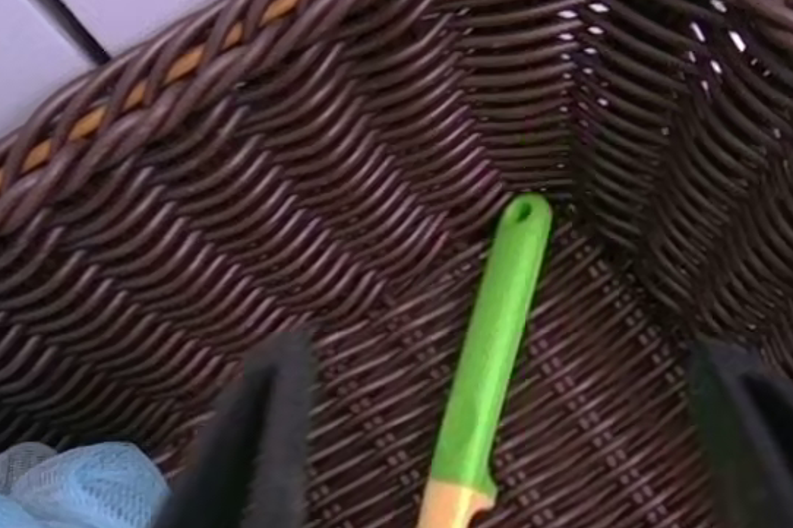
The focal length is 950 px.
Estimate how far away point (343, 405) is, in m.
0.253
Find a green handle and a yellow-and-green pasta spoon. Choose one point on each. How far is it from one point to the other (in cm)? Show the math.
Green handle: at (512, 268), depth ≈ 24.0 cm
Yellow-and-green pasta spoon: at (461, 490), depth ≈ 22.9 cm
Offset in the image plane ≈ 5.7 cm
Depth offset = 24.0 - 22.9 = 1.1 cm
Straight-line distance = √(offset in the image plane² + depth offset²) = √(5.7² + 1.1²) = 5.8 cm
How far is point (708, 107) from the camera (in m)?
0.182
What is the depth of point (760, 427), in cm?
11.1
